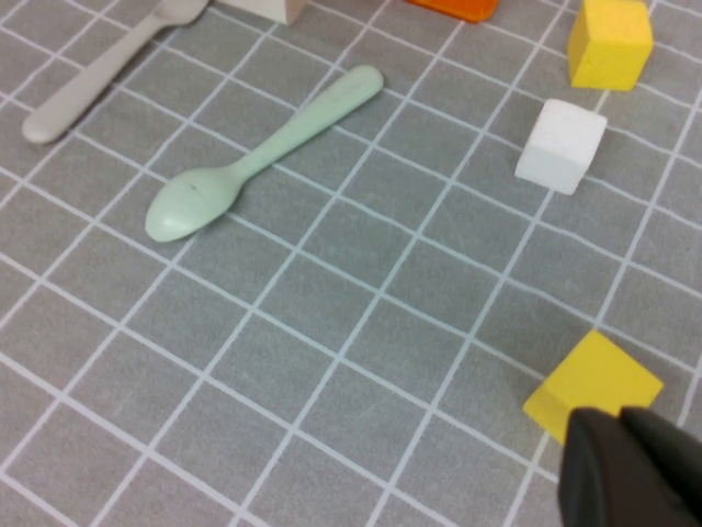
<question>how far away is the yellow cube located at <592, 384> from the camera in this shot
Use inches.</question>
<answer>That's 10.4 in.</answer>
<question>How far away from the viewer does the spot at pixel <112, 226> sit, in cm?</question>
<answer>Maybe 33.5 cm.</answer>
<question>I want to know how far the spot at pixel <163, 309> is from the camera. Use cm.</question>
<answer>That's 31.5 cm.</answer>
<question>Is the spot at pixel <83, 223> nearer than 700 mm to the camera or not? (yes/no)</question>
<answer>yes</answer>
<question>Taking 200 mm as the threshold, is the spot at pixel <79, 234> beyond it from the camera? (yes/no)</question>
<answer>yes</answer>
